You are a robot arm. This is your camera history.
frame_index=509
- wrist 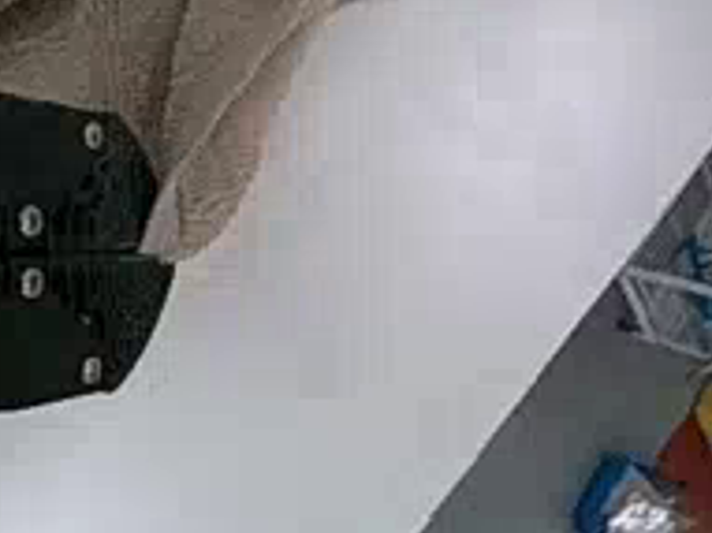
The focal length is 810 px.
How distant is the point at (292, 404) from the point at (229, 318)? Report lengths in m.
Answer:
Roughly 0.055 m.
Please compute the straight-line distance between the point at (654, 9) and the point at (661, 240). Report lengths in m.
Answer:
It comes to 1.438 m.
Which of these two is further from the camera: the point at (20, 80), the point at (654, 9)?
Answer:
the point at (654, 9)
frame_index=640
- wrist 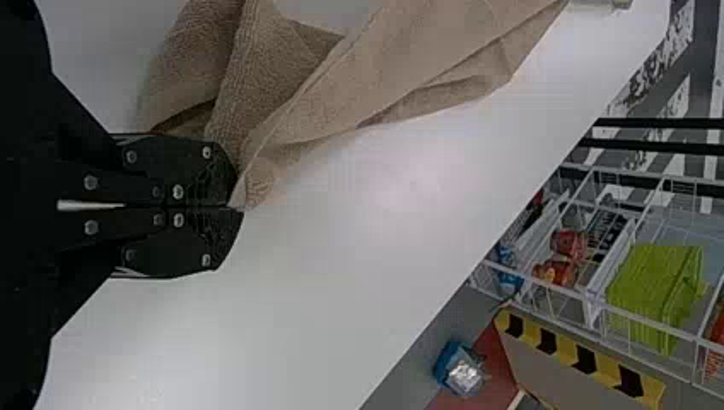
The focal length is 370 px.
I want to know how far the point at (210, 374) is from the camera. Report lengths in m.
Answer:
The camera is 0.293 m from the point at (210, 374).
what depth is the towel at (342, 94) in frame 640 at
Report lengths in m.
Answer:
It's roughly 0.306 m from the lens.
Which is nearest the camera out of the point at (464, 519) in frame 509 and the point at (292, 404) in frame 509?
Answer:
Pretty sure it's the point at (292, 404) in frame 509.
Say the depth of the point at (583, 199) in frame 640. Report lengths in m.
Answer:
That's 2.276 m.
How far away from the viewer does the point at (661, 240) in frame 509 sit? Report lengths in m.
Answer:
It's roughly 1.804 m from the lens.
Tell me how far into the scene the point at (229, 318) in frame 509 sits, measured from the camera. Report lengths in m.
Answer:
Roughly 0.350 m.
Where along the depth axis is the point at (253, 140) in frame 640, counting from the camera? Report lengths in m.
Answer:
0.247 m, roughly.
